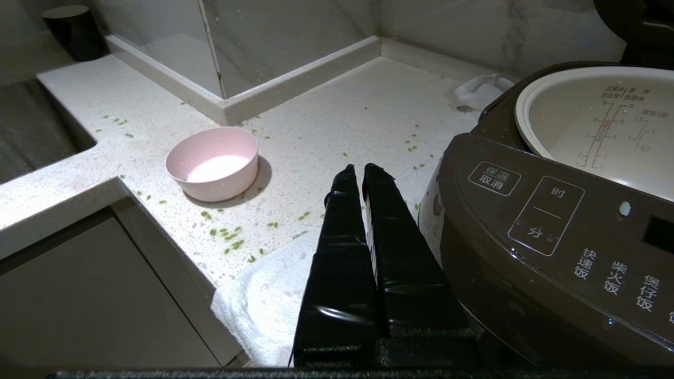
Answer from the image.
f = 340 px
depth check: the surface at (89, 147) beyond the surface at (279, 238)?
Yep.
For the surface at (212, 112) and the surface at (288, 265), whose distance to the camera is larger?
That's the surface at (212, 112).
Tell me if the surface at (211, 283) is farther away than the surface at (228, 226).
Nope.
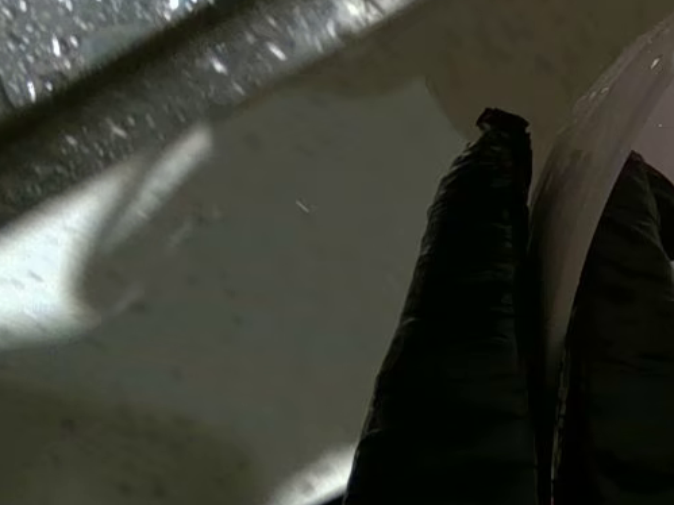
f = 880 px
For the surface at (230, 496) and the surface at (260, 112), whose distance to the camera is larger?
That's the surface at (230, 496).
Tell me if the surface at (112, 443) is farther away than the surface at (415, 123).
Yep.
